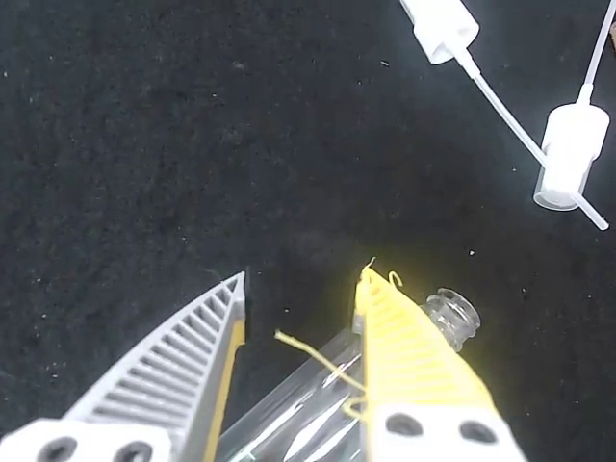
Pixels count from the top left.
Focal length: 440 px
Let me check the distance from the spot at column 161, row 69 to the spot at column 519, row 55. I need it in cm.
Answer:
It comes to 17.1 cm.
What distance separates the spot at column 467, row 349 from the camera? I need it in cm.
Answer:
Maybe 17.4 cm.
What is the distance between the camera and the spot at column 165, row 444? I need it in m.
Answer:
It's roughly 0.068 m from the lens.
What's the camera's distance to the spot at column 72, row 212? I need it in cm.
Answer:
The camera is 16.9 cm from the spot at column 72, row 212.
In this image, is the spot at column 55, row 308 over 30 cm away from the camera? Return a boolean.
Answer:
False
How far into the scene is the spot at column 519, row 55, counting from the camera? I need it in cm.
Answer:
I'd estimate 21.6 cm.
